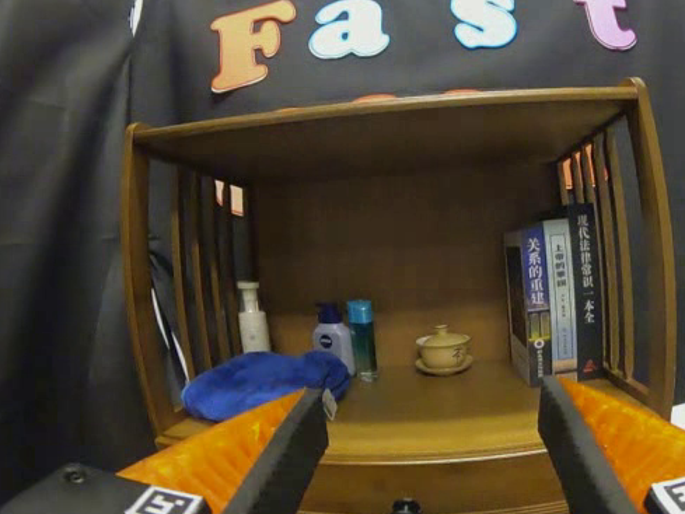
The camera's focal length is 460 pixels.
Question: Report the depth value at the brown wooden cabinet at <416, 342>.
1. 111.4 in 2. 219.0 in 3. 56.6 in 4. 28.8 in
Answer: 4.

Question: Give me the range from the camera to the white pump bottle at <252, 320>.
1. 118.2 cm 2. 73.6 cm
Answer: 2.

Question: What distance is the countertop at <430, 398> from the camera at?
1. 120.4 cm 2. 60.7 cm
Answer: 2.

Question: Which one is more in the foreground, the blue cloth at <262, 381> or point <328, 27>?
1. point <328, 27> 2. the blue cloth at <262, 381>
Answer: 2.

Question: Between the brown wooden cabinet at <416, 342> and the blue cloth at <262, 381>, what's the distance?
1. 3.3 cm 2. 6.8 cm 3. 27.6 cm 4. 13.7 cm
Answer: 3.

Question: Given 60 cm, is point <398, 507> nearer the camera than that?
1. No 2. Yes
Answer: 2.

